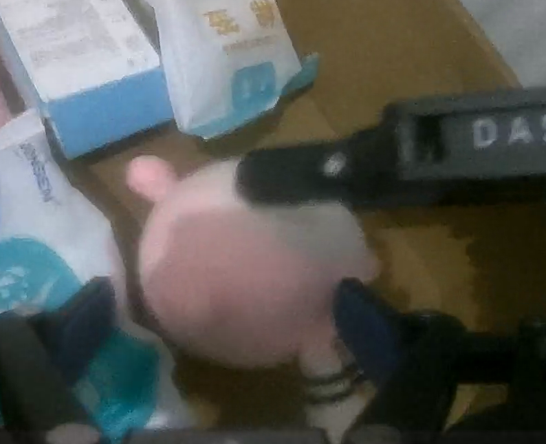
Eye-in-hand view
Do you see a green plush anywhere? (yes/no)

No

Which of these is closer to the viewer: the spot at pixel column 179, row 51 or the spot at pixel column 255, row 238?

The spot at pixel column 255, row 238

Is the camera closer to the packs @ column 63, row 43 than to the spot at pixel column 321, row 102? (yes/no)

Yes

